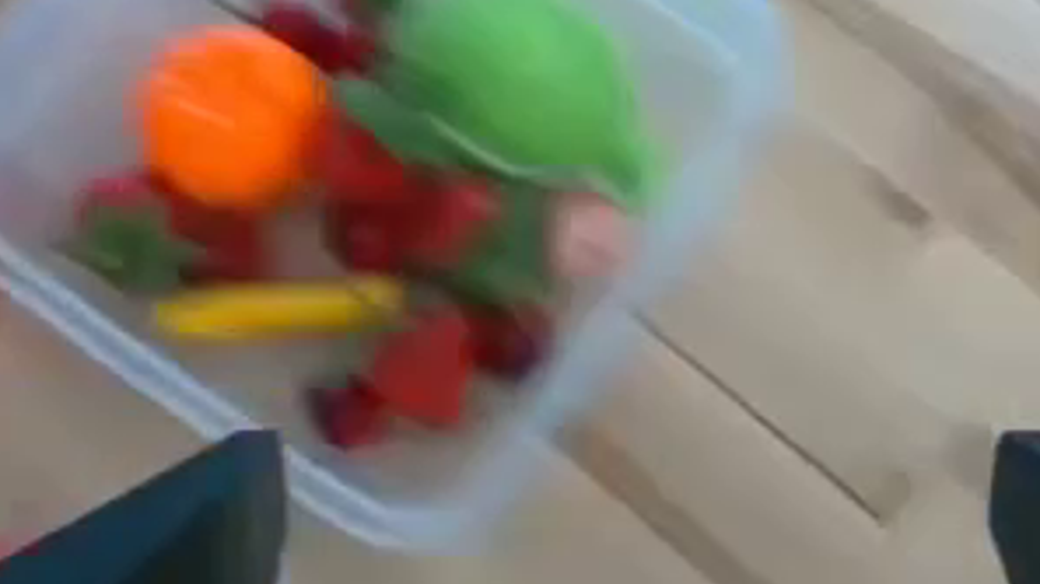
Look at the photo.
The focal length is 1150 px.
How wide does the hand have to open to take the orange ball seen at (x=232, y=96)? (Unit: mm)
Answer: 49 mm
Tell me how far into the scene the orange ball seen at (x=232, y=96) sits, measured from the camera. (Unit: mm)
Answer: 309 mm
